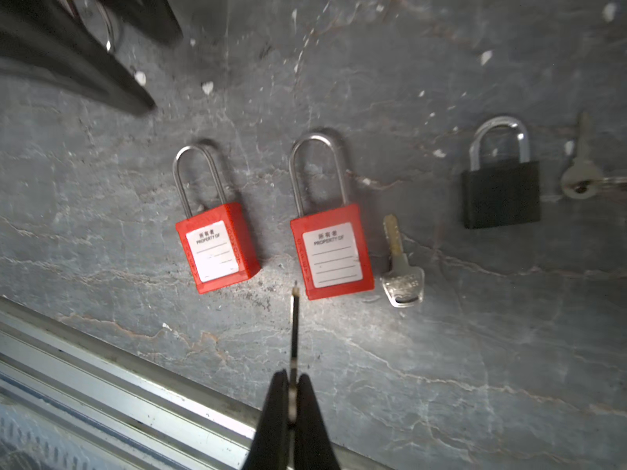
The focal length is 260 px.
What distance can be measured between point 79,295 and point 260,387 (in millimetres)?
164

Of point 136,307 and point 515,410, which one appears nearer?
point 515,410

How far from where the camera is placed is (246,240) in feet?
0.54

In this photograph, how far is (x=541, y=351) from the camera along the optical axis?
0.16m

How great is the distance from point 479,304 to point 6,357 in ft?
1.30

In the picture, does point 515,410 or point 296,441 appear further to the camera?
point 515,410

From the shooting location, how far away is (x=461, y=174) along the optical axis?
5.94 inches

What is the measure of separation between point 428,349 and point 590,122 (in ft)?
0.45

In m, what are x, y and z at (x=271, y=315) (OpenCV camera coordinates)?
(-0.029, 0.052, 0.179)

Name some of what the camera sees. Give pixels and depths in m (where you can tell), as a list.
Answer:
- red plastic padlock [332,252]: 0.147 m
- silver key [403,268]: 0.161 m
- thin key [294,325]

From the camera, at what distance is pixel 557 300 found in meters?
0.15

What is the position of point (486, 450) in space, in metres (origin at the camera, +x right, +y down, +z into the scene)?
(0.105, 0.123, 0.171)

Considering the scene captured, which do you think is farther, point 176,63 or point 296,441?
point 176,63

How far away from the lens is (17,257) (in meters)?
0.20

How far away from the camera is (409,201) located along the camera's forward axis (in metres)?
0.16

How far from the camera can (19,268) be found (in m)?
0.21

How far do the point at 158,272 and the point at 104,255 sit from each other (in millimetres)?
48

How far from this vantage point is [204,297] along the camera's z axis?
0.18 meters
